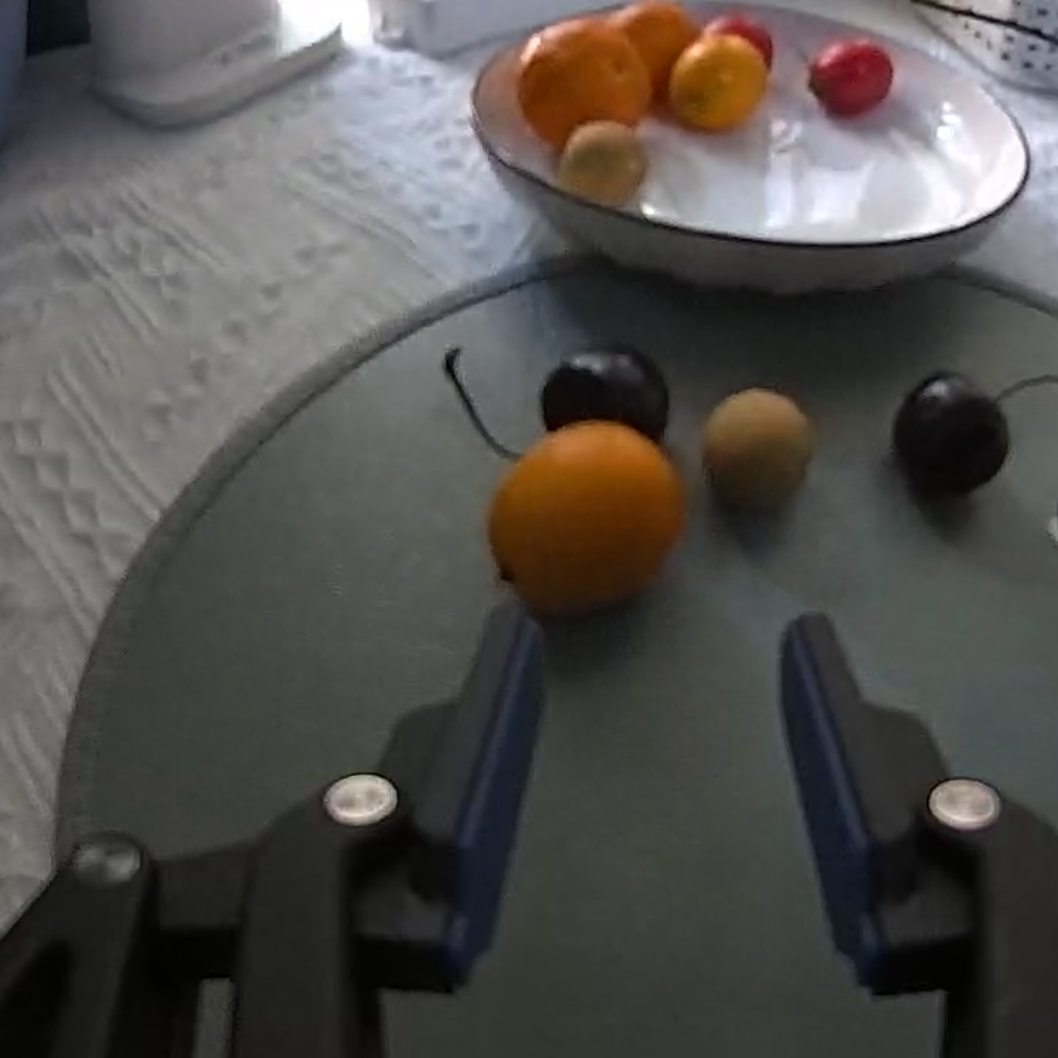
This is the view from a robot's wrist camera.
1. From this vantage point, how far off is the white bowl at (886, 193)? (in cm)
27 cm
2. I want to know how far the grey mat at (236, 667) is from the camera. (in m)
0.15 m
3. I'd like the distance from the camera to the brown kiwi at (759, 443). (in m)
0.18 m
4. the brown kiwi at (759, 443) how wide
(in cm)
2 cm
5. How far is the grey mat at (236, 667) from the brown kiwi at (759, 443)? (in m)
0.12 m
